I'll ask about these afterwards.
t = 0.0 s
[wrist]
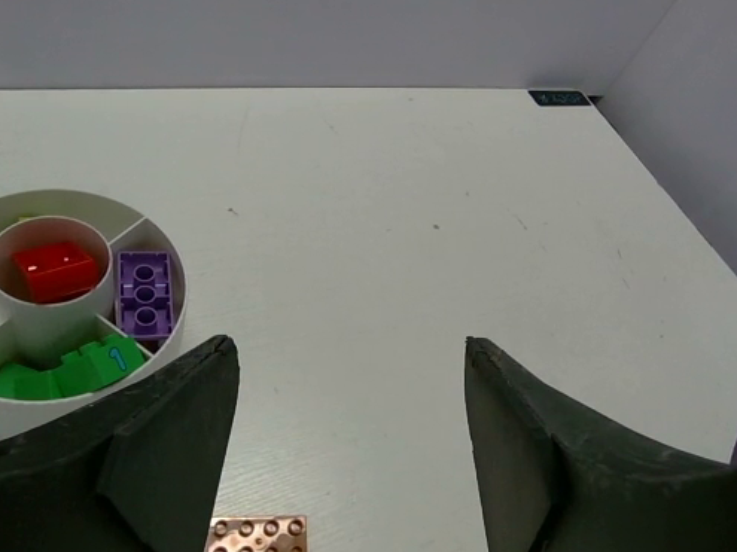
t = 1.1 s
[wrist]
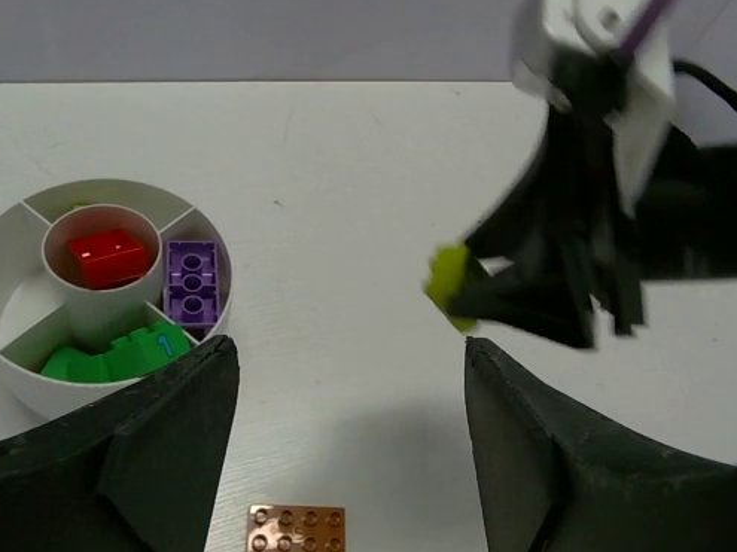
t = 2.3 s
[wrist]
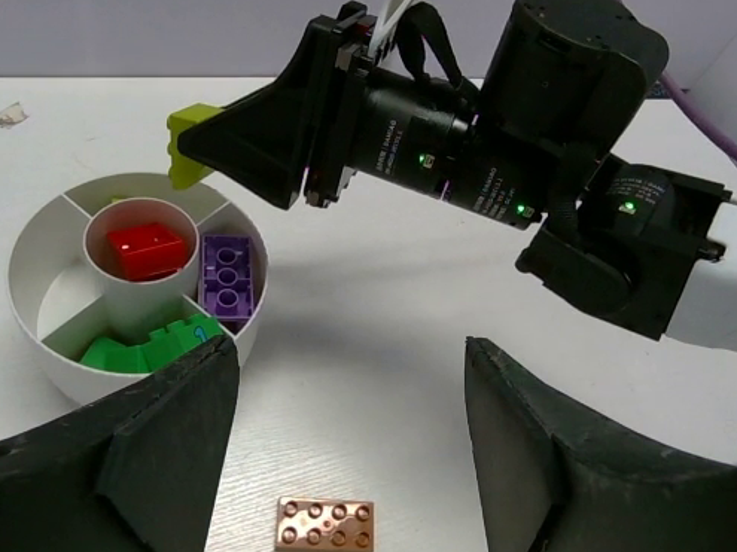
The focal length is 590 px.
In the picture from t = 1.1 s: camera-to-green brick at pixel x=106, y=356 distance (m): 0.321
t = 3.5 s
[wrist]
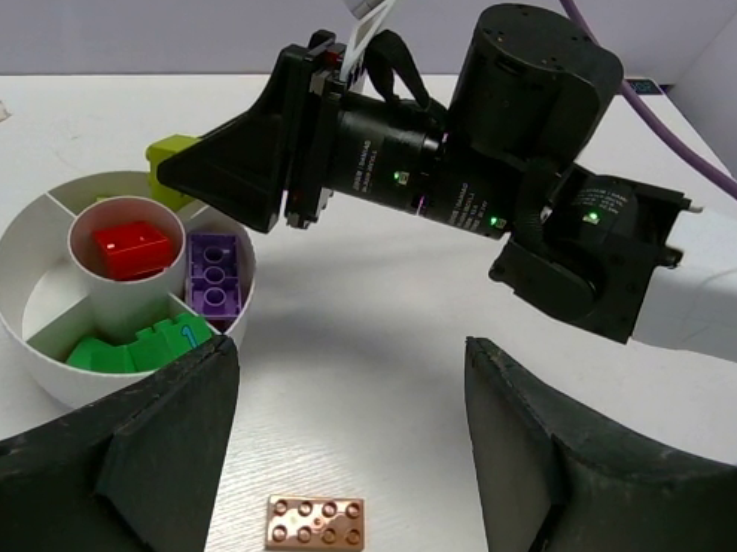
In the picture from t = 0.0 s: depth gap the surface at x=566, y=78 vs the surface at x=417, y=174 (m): 0.206
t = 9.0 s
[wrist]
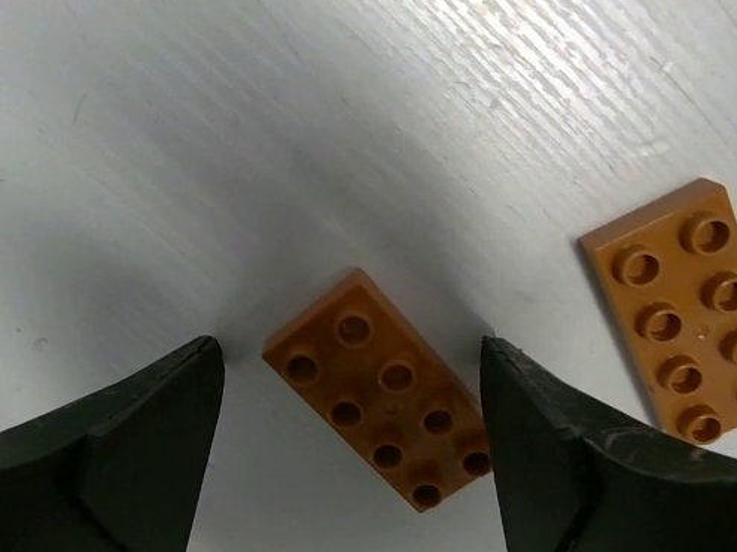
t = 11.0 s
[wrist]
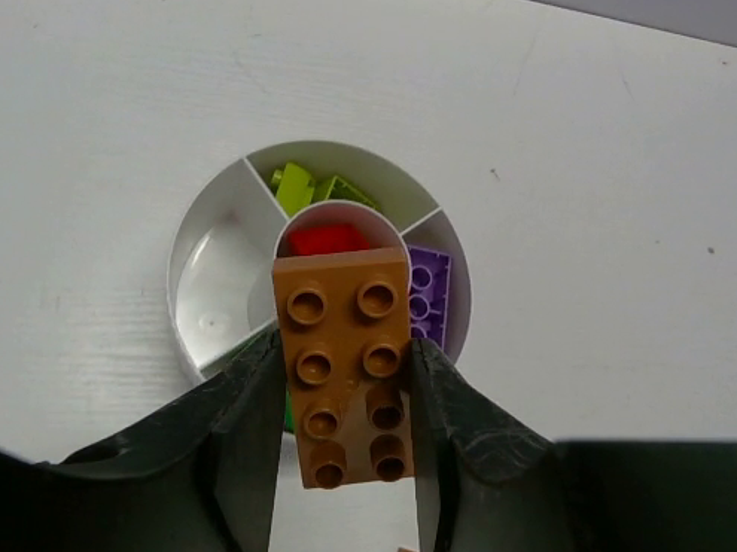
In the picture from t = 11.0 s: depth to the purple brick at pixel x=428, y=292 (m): 0.307
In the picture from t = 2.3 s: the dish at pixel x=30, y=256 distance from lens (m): 0.357
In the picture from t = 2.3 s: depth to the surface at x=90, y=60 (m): 0.542
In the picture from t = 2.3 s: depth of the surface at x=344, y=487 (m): 0.402
